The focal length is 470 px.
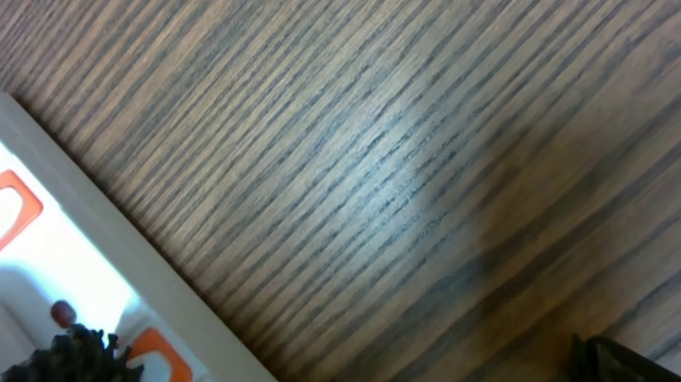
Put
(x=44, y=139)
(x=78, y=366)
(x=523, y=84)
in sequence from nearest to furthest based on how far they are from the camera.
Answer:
(x=78, y=366) < (x=523, y=84) < (x=44, y=139)

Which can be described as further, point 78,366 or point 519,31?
point 519,31

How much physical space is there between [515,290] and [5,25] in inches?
6.38

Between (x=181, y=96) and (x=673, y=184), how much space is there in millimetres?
118

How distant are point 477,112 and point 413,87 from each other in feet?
0.051

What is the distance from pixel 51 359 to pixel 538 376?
0.310 feet

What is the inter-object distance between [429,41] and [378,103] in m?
0.018

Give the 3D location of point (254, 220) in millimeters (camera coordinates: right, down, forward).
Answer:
(-22, 7, 120)

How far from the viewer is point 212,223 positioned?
0.124m

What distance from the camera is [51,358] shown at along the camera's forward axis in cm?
7.9

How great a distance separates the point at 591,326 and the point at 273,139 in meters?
0.084

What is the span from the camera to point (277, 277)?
11.9 centimetres

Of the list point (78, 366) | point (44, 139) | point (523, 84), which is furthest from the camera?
point (44, 139)

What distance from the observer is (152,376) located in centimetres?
10.5

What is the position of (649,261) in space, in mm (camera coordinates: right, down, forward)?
(64, 15, 96)

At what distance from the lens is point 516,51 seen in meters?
0.102

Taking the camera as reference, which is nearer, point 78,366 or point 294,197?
point 78,366

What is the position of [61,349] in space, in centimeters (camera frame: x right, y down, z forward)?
(-4.8, 2.7, 8.2)

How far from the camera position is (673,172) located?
0.094 m

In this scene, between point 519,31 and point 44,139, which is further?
point 44,139

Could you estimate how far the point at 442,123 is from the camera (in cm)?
10.7

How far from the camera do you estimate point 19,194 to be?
0.114 m

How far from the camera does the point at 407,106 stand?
0.109m
